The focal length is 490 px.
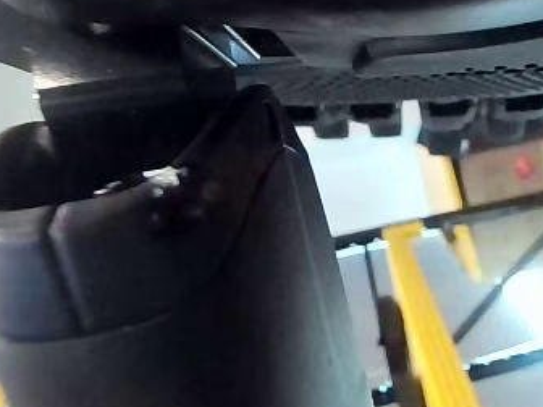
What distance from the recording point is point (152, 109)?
70 mm

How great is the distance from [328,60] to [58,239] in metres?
0.04

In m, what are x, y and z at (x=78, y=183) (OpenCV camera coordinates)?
(-0.026, -0.003, 0.073)

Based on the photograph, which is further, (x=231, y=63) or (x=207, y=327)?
(x=231, y=63)

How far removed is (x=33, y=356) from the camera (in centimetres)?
5.5

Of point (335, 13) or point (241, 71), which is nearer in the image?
point (335, 13)

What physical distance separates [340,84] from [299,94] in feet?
0.04

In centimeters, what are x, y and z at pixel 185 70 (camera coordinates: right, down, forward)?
(-1.2, -1.8, 6.9)

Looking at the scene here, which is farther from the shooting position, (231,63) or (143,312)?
(231,63)

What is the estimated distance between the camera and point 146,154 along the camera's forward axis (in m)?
0.07

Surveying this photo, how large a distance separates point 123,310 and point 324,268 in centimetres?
3.5

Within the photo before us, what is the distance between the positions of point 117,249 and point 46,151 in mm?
28

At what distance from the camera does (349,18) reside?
0.188 ft

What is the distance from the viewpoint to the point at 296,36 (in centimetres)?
6.5

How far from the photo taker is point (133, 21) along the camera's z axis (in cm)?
6.7

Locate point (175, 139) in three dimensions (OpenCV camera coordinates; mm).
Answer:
(-13, -9, 71)

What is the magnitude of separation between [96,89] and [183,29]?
0.01m

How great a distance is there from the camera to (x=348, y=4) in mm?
55

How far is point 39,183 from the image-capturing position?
7.1 centimetres

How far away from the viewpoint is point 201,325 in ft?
0.19
